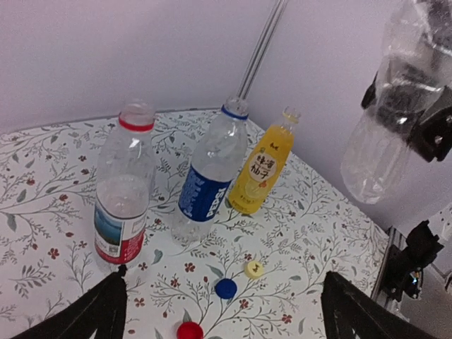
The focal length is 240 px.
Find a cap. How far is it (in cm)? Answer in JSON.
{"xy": [224, 287], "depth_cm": 31.2}
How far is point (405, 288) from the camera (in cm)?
42.5
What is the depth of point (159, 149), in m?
0.535
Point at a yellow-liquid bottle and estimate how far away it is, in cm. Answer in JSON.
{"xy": [265, 162], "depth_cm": 39.8}
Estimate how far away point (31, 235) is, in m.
0.260
